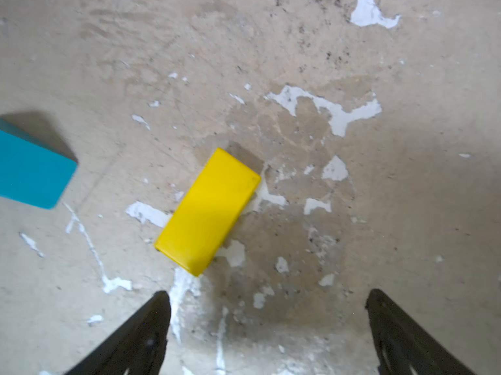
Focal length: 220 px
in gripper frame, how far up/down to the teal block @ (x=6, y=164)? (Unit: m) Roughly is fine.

0.04 m up

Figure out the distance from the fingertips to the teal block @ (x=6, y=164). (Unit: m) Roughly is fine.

approx. 0.14 m

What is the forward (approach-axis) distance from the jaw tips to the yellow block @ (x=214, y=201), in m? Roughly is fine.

approx. 0.03 m

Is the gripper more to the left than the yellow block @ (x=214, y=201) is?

nope

